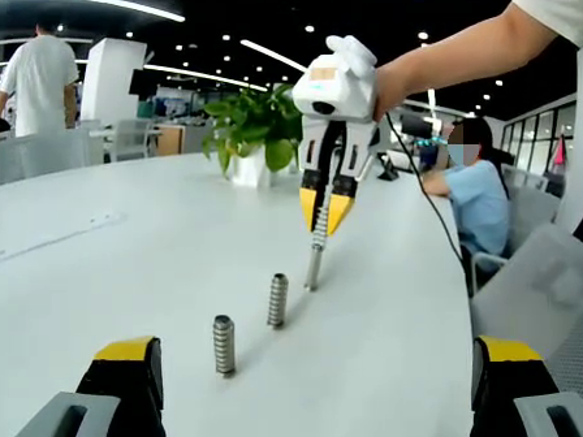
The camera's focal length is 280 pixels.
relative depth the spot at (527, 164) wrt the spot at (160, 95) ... -2.06 m
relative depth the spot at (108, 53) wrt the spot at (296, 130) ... 3.22 m
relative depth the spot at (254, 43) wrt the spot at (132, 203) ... 4.36 m
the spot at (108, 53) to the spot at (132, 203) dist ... 5.85 m
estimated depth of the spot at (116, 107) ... 4.42 m
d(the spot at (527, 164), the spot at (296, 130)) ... 5.18 m
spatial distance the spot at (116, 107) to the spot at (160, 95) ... 1.44 m
